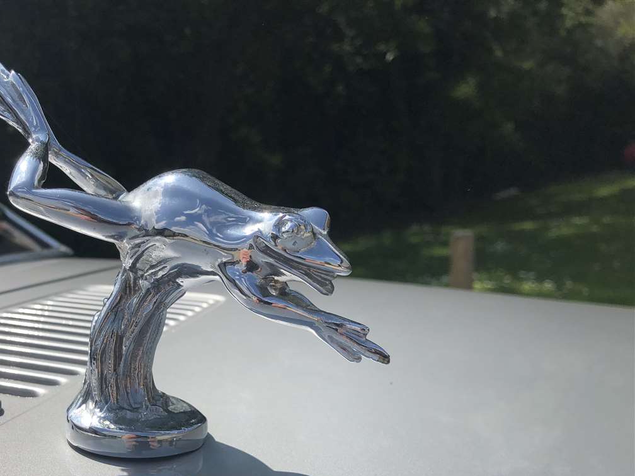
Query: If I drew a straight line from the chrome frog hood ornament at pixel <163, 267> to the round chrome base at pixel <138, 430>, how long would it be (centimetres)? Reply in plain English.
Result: Going straight from the chrome frog hood ornament at pixel <163, 267> to the round chrome base at pixel <138, 430> covers 4.5 cm.
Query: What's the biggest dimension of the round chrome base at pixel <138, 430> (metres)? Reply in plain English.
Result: The maximum extent of the round chrome base at pixel <138, 430> is roughly 0.038 m.
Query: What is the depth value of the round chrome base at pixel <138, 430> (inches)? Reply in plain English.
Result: The distance from the camera to the round chrome base at pixel <138, 430> is 12.5 in.
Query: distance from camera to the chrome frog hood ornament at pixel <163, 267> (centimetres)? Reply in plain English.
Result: From the viewpoint of this photo, the chrome frog hood ornament at pixel <163, 267> is 30.8 cm away.
